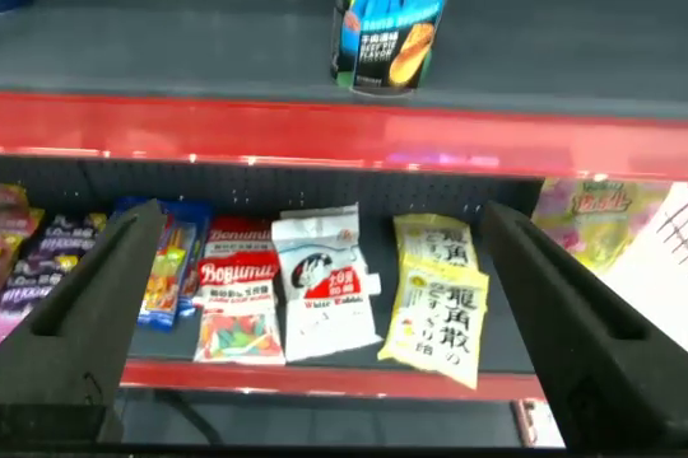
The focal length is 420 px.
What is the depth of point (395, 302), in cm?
63.9
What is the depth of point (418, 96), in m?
0.27
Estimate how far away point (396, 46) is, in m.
0.24
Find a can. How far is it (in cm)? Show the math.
Location: (387, 46)
Opposite edges: (333, 47), (431, 47)
Size in pixels = 431 - 333 = 98 px
True size ~ 6.0 cm
Distance from the camera = focal length * true size / size in pixels = 420 * 6.0 / 98 = 25.7 cm
